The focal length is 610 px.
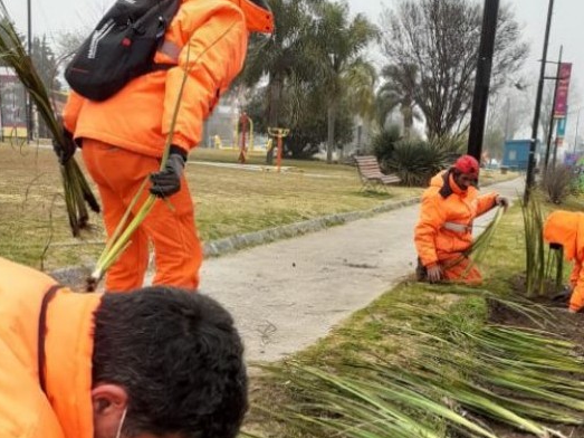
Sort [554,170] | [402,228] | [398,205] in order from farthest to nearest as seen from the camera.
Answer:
1. [554,170]
2. [398,205]
3. [402,228]

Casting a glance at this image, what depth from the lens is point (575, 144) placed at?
227ft

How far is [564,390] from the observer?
3.23 m

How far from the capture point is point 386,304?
4655mm

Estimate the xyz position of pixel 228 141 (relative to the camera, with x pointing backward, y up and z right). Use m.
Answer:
(-72.87, 9.28, -7.59)

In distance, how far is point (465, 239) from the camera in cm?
576

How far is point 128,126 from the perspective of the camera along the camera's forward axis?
2665mm

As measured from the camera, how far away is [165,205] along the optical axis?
269cm

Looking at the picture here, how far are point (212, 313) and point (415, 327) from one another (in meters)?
3.05

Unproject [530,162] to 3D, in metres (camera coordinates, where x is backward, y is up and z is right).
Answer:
(-16.54, 1.54, 6.50)

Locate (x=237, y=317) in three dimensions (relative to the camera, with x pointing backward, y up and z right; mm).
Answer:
(-4201, -678, -375)

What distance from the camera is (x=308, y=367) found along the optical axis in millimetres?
2947

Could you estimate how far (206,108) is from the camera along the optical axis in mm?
2693

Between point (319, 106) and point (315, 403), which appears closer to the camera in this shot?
point (315, 403)

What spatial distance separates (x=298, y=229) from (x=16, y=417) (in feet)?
24.5

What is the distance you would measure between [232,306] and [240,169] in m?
18.5

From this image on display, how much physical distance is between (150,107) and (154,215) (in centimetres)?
47

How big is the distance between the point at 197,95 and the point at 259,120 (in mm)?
38162

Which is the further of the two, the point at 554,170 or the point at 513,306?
the point at 554,170

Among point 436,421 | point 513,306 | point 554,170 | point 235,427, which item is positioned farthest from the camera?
point 554,170

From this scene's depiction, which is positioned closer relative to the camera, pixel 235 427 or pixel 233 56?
pixel 235 427

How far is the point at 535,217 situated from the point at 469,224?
716mm

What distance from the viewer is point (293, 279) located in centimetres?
556
